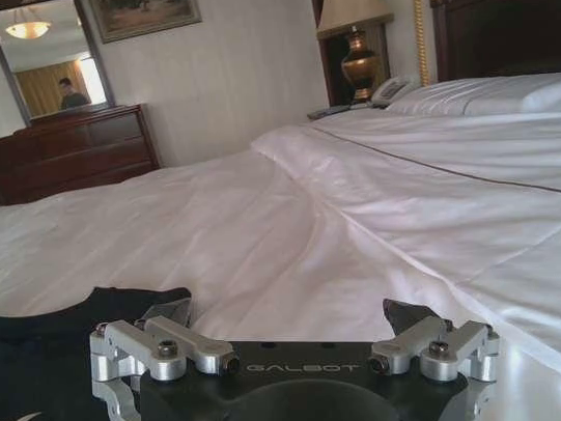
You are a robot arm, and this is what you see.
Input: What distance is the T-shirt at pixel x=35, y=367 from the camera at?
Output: Approx. 18.1 inches
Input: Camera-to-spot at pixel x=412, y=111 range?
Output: Approx. 61.2 inches
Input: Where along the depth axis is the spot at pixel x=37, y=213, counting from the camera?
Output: Approx. 49.3 inches
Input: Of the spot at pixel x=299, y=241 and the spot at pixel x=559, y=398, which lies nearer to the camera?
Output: The spot at pixel x=559, y=398
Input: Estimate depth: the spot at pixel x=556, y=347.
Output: Approx. 11.7 inches
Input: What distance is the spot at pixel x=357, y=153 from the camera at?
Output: Approx. 35.7 inches
